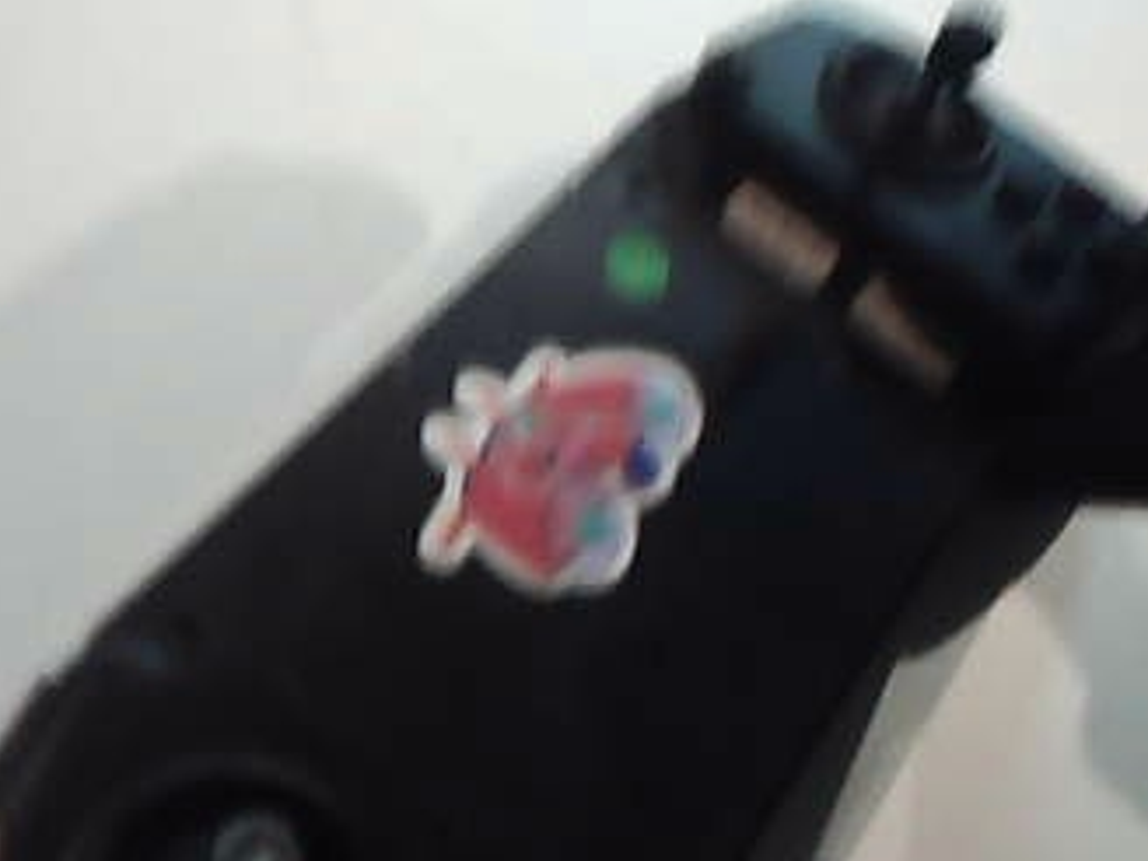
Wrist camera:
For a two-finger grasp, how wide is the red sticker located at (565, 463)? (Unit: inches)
1.4 inches
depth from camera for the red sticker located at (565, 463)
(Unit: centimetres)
22.0 centimetres
